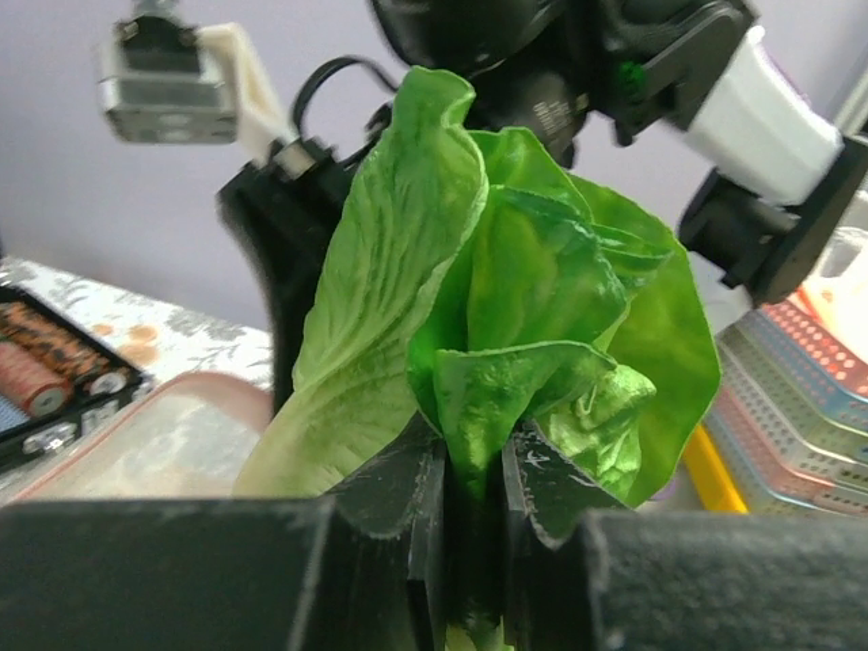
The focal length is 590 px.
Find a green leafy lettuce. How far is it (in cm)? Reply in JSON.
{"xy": [510, 311], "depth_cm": 11.5}
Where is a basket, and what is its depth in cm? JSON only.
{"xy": [825, 434], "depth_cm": 63.0}
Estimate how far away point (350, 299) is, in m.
0.137
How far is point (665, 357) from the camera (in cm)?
16.6
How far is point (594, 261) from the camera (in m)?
0.114
